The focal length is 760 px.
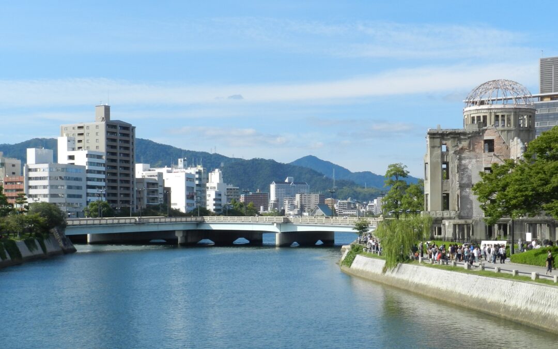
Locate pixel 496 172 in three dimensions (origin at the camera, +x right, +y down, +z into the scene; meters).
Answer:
(20.20, -0.14, 70.31)

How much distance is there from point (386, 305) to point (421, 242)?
17080mm

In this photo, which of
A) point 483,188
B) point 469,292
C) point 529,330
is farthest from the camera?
point 483,188

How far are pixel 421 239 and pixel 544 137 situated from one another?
19.2 meters

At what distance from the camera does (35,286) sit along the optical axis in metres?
74.2

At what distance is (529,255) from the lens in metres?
61.4

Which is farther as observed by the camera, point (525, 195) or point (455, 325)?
point (525, 195)

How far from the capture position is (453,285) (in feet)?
194

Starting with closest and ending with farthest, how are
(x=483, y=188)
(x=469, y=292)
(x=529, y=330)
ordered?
(x=529, y=330)
(x=469, y=292)
(x=483, y=188)

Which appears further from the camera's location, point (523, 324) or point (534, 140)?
point (534, 140)

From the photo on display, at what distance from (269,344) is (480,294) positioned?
17.0 metres

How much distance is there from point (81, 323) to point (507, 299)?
30165 millimetres

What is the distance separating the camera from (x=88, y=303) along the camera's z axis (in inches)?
2574

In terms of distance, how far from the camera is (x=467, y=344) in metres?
45.4

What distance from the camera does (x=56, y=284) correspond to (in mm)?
77000

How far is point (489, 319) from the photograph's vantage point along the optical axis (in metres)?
51.8

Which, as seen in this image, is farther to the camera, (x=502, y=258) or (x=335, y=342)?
(x=502, y=258)

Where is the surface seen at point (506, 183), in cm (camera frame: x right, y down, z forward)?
(1963, 80, 6538)

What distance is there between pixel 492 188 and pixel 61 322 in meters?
38.5

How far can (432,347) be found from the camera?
4522 cm

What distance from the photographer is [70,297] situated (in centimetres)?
6856

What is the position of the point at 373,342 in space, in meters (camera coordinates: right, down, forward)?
(5.98, 10.56, 47.72)

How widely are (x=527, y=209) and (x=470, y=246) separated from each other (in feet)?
35.4
